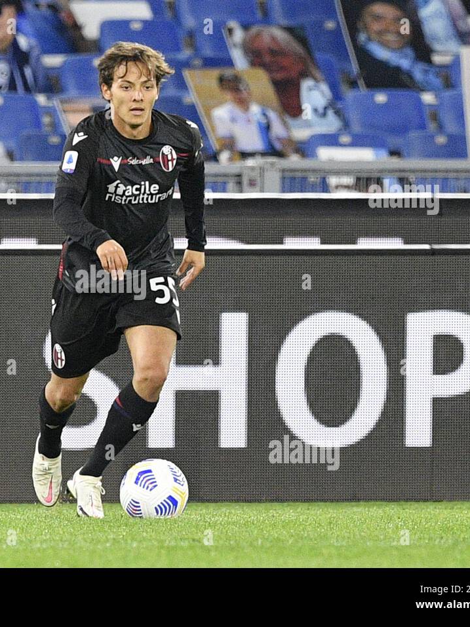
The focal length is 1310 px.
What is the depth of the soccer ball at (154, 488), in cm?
545.7
